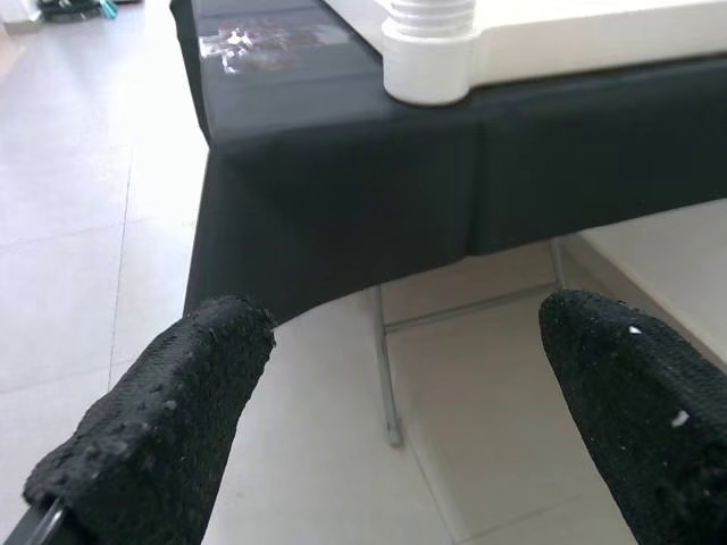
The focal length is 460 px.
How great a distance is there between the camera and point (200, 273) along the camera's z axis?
0.277m

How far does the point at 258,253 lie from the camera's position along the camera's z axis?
0.890 feet

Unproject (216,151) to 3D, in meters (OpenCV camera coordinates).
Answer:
(-0.082, -0.062, 0.242)

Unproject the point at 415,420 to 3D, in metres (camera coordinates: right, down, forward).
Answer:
(0.087, 0.302, 0.923)

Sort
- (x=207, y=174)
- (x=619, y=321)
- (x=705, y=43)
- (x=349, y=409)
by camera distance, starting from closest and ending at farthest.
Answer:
(x=619, y=321)
(x=207, y=174)
(x=705, y=43)
(x=349, y=409)

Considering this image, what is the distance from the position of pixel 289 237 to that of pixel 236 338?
7.55 inches

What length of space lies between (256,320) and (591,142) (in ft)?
0.911

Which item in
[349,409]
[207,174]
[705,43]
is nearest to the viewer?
[207,174]

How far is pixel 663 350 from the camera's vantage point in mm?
70

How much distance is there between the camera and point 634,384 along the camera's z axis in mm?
70

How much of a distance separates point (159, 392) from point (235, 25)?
1.392 ft

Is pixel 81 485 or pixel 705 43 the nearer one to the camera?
pixel 81 485

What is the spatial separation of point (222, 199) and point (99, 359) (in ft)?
3.225

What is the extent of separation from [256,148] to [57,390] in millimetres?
1003

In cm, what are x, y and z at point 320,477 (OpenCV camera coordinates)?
(-9.3, 37.8, 83.8)

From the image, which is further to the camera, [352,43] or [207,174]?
[352,43]

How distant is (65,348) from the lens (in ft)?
3.476

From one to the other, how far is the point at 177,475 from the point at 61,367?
1182mm

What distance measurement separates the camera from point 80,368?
1.017 meters

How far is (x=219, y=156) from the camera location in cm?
24.1

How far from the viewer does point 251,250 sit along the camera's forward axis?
26.9 centimetres

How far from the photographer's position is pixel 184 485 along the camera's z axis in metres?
0.065
